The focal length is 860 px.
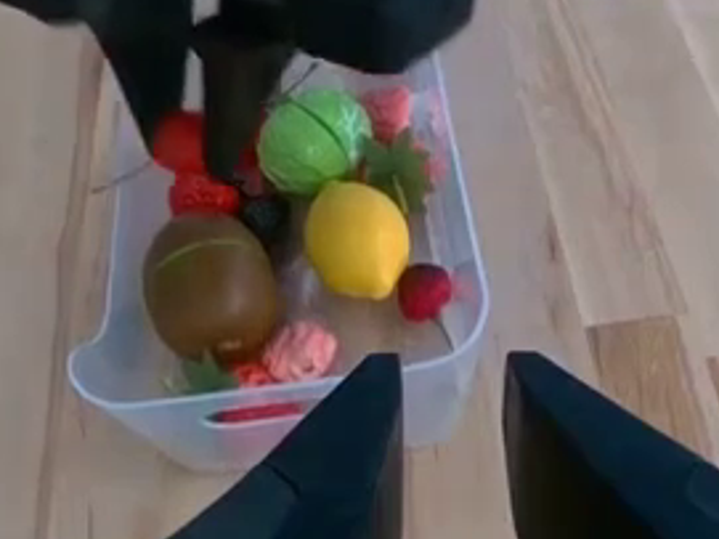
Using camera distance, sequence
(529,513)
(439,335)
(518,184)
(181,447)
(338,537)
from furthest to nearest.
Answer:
(518,184) > (439,335) > (181,447) > (529,513) > (338,537)

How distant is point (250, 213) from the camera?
1.223 feet

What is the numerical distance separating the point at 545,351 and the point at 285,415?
12.0 cm

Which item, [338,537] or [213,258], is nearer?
[338,537]

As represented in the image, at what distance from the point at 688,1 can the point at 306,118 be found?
247 mm

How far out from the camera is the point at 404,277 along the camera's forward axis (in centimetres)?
35.4

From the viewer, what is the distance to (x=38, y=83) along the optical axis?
0.476m

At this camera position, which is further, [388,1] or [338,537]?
[388,1]

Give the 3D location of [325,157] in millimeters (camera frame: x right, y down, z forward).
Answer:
(-14, -47, 358)

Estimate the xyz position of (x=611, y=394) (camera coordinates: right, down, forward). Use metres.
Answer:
(0.102, 0.050, 0.345)

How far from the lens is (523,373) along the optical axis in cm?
9.8

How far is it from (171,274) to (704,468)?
0.899ft

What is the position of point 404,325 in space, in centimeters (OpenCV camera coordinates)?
(2.0, 2.4, 36.9)

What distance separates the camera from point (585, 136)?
0.419 meters

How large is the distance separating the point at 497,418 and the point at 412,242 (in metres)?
0.090

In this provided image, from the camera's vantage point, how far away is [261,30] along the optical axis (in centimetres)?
26.8

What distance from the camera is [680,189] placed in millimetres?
396

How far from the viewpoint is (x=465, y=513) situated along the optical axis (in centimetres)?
32.4

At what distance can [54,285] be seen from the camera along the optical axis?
0.399m

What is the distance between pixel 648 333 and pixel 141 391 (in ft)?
0.701

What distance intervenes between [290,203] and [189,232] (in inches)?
2.25

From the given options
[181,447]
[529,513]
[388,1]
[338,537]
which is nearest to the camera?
[338,537]
